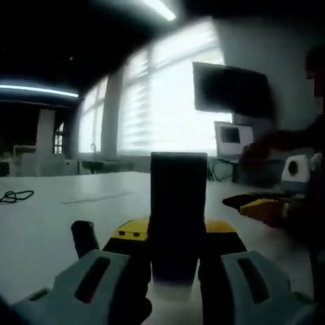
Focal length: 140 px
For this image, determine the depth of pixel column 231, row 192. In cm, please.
58.6
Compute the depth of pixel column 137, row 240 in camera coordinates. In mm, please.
79
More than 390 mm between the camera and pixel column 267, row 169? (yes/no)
Yes
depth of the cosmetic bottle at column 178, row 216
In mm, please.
83
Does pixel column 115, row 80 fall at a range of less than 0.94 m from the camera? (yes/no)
No
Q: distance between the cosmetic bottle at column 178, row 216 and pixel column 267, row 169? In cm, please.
109.4
